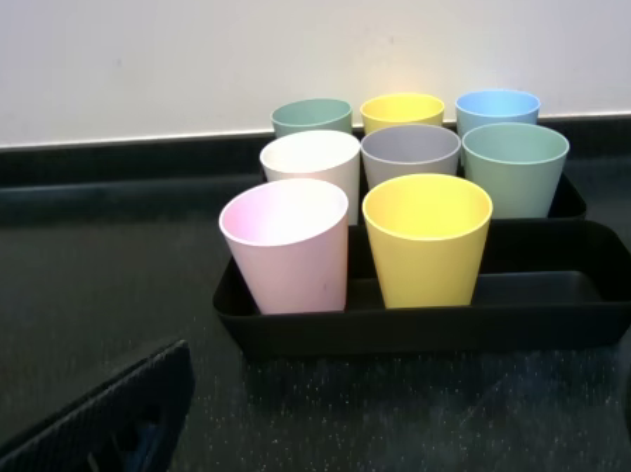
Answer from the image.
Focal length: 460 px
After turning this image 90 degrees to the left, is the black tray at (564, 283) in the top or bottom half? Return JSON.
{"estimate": "top"}
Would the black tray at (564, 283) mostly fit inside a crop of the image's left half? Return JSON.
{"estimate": "no"}
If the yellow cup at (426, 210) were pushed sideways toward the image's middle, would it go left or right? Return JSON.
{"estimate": "left"}
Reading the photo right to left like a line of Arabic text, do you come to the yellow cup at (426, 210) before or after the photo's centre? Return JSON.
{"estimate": "before"}
